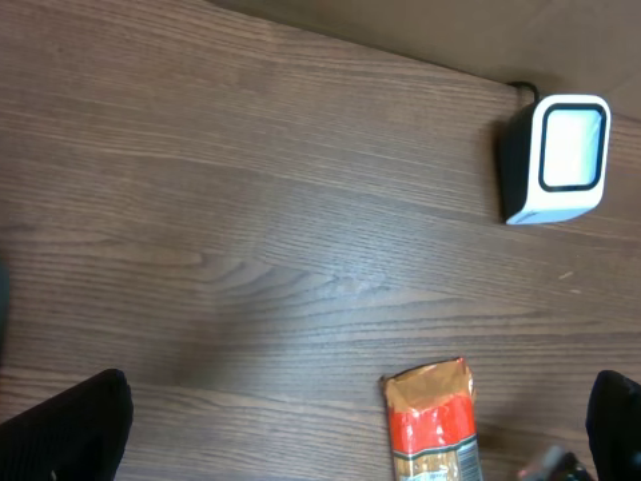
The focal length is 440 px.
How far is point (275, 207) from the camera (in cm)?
43.7
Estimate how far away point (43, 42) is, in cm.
41.1
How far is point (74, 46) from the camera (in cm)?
41.7
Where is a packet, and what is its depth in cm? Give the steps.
Position in the image: (429, 393)
Endpoints: (390, 429), (472, 419)
Span in the image = √((472 − 390)² + (429 − 419)²) = 83 px
Real span ≈ 8.2 cm
Distance = focal length × real span / span in the image = 440 × 8.2 / 83 = 43.5 cm
